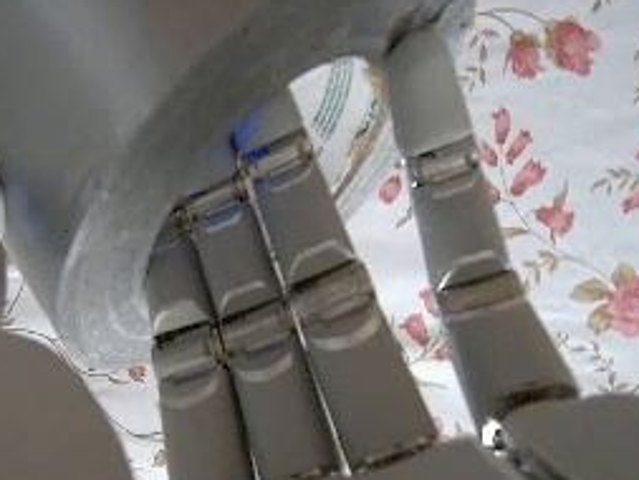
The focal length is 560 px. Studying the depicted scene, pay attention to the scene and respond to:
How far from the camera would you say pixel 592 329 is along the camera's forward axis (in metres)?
0.528

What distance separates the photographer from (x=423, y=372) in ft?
1.788

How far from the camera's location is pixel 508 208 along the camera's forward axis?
523mm

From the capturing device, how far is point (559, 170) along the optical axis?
51.7 cm

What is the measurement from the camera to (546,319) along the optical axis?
530 millimetres

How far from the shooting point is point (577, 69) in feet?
1.665

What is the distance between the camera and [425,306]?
0.538m

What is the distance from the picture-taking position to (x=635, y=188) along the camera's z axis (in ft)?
1.688

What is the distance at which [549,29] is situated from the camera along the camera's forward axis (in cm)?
50.6
